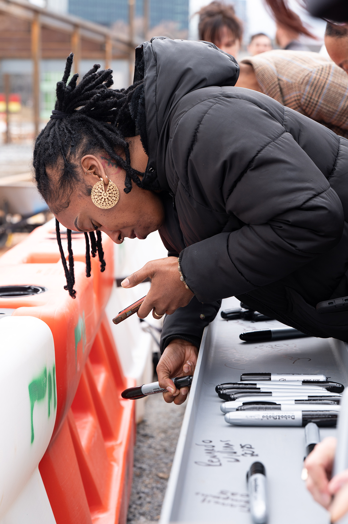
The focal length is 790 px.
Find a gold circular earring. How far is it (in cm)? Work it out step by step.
Pixel: (104, 195)
Edge pixels: (90, 193), (119, 196)
Size in the image = sqrt((119 - 90)^2 + (196 - 193)^2) = 29 px
Actual size ≈ 4.3 cm
Distance from the camera = focal length * actual size / size in the image = 790 * 4.3 / 29 = 117.1 cm
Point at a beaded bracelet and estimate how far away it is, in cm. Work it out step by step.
Pixel: (182, 276)
Edge pixels: (177, 259), (190, 290)
Size in the image = sqrt((190 - 177)^2 + (290 - 259)^2) = 34 px
Actual size ≈ 4.6 cm
Distance from the camera = focal length * actual size / size in the image = 790 * 4.6 / 34 = 106.9 cm
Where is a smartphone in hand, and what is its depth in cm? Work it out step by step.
Pixel: (128, 311)
Edge pixels: (113, 323), (145, 296)
Size in the image = sqrt((145 - 113)^2 + (323 - 296)^2) = 42 px
Actual size ≈ 6.1 cm
Distance from the camera = focal length * actual size / size in the image = 790 * 6.1 / 42 = 114.7 cm
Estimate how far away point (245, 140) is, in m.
1.010
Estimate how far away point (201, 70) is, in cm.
109.2
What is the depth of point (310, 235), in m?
1.021
